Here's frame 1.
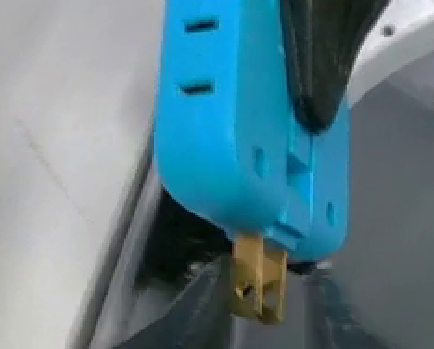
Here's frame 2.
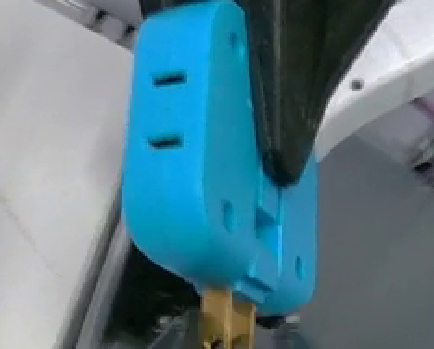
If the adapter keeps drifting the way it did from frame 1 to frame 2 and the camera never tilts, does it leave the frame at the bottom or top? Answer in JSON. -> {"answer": "bottom"}
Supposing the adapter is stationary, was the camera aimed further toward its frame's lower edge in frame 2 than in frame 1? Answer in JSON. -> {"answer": "no"}
